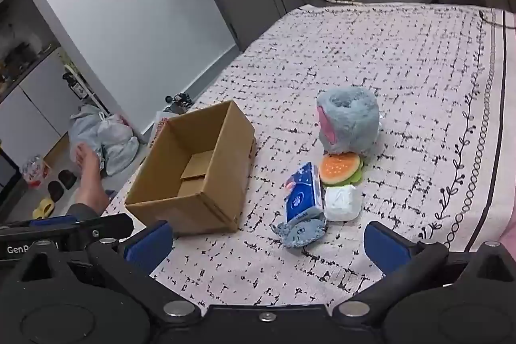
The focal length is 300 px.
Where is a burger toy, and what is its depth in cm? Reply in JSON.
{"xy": [339, 168], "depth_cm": 36.7}
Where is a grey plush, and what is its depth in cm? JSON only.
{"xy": [347, 121], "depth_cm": 34.4}
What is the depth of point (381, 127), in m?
0.416
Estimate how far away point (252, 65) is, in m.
0.733
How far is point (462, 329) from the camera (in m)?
0.041
